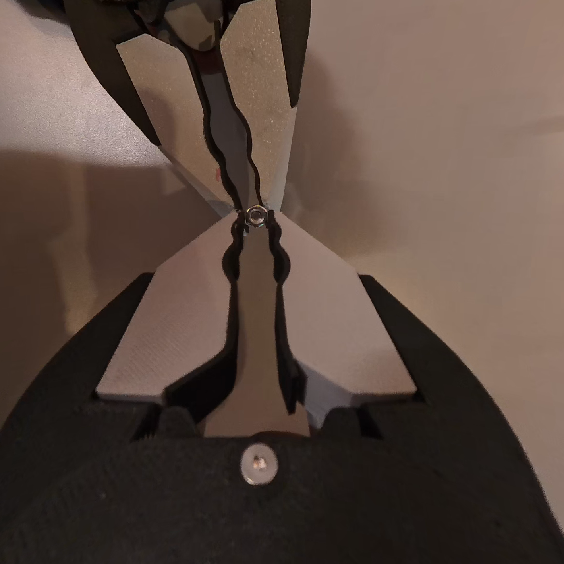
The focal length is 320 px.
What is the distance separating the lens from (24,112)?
0.646 ft

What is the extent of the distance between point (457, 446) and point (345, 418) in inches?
0.75

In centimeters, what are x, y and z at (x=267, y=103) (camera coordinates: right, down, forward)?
(-0.7, -7.9, 12.9)

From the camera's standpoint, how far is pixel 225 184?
0.147m

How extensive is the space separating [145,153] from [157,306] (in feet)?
0.560

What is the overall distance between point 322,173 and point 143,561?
213 mm

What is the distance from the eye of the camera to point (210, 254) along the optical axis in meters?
0.102

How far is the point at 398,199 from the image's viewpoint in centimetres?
22.5

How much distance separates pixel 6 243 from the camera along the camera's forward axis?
0.208m

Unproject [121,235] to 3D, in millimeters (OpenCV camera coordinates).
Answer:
(-114, -35, 213)

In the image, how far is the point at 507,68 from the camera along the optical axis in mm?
219

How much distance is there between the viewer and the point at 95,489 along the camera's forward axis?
4.9cm

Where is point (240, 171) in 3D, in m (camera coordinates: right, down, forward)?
(-0.031, -0.080, 0.215)

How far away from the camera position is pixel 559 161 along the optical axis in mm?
230

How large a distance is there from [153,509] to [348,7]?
0.283 metres

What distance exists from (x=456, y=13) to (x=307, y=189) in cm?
16.1

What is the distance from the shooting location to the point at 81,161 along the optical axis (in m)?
0.205
